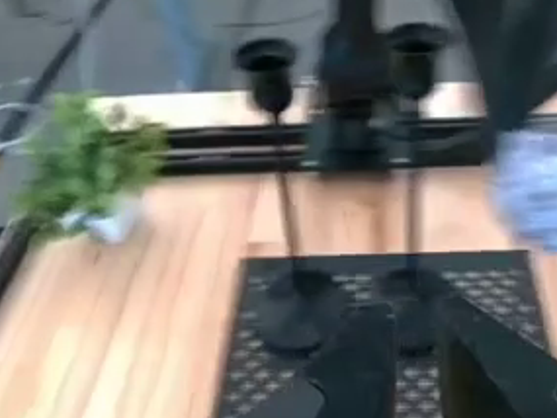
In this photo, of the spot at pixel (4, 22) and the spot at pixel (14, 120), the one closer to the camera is the spot at pixel (14, 120).
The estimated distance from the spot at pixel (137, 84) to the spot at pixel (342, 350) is 2.82 metres.
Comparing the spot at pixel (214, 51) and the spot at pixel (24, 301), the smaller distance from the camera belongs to the spot at pixel (24, 301).
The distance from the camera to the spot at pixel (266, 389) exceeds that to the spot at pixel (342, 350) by 0.33 metres.
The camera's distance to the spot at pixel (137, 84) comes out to 2.78 metres.
